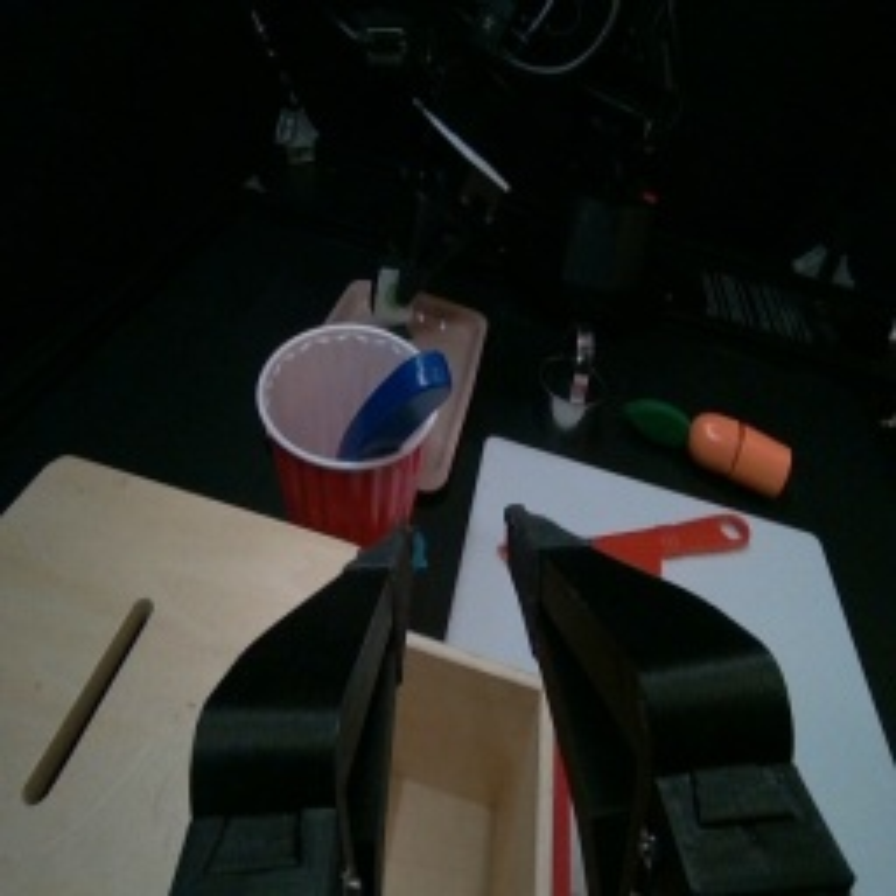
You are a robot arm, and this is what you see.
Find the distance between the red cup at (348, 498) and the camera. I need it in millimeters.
Roughly 257 mm.

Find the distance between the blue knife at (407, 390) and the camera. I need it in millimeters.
Roughly 214 mm.

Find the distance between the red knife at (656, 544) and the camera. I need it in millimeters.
Roughly 363 mm.

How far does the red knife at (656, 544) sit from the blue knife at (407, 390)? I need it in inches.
Around 8.8 in.

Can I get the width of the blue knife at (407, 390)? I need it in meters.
0.022 m, roughly.

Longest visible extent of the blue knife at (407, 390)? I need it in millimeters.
Roughly 63 mm.

